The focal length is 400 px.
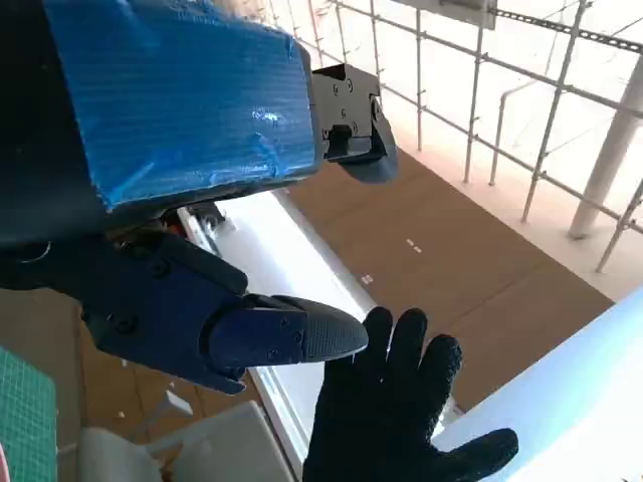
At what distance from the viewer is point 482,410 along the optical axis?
1014 mm

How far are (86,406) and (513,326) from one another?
1.972m

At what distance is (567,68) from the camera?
2199mm

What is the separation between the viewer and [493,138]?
276.8cm

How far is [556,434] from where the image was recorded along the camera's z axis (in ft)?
3.035

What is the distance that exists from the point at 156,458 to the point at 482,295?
58.96 inches

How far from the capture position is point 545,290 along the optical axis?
5.796ft

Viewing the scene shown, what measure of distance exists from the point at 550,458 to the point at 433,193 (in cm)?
161.6

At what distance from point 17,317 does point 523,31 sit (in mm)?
3064

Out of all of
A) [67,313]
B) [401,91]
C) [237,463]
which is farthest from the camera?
[401,91]

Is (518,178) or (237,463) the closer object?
(237,463)

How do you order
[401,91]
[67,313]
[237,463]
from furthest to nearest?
[401,91], [67,313], [237,463]

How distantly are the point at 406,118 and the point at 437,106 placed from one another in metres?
0.378

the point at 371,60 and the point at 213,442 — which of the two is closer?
the point at 213,442

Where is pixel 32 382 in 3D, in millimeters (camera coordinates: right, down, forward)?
(-370, 178, 502)

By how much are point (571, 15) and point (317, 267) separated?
1991 millimetres

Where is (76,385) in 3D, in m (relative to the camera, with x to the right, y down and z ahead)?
(-1.155, 0.672, 1.851)

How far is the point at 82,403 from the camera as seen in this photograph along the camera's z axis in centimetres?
181.9

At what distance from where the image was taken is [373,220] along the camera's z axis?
2310 mm

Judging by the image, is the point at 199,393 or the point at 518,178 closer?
the point at 199,393

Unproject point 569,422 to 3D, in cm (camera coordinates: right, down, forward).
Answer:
(59.5, 42.8, 93.3)

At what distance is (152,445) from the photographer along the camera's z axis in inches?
52.47

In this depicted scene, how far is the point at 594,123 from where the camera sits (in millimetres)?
2217
